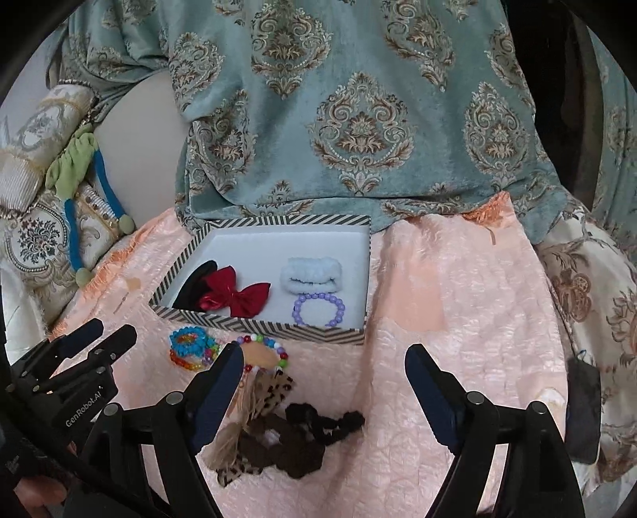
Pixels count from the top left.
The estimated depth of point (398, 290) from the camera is 0.302 meters.
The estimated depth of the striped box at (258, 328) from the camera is 0.285 meters.
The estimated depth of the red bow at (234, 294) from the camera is 0.329 meters.
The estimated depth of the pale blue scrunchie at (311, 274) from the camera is 0.320 meters.
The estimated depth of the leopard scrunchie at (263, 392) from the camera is 0.214 meters.
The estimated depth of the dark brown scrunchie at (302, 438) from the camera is 0.183 meters.
